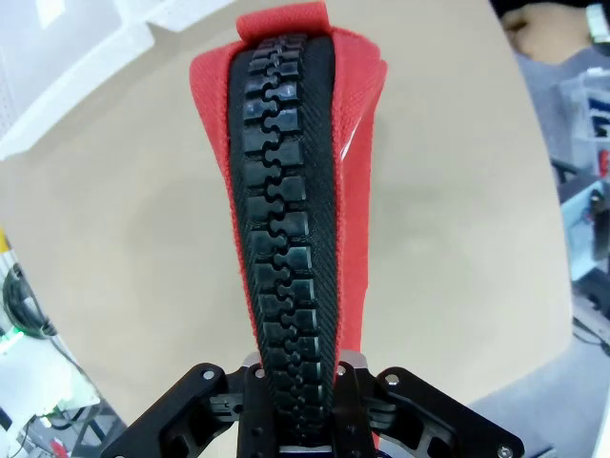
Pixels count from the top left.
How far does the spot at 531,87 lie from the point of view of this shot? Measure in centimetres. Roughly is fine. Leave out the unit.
108
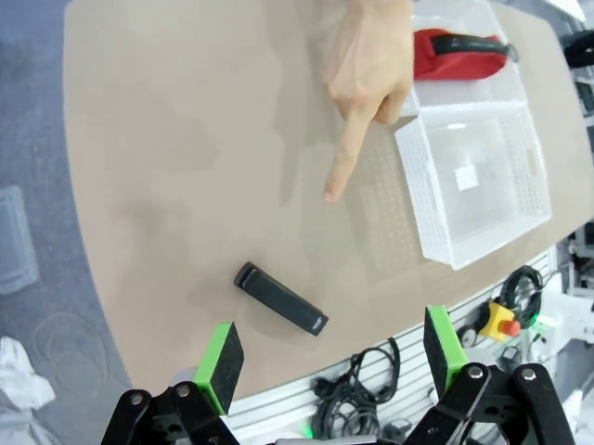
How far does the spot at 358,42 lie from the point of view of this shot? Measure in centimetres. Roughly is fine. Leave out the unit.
26
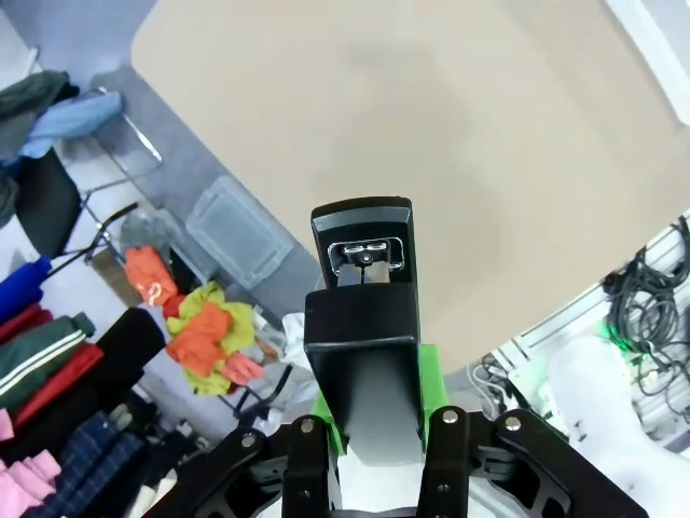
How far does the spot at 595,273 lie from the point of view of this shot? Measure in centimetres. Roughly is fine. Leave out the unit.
40
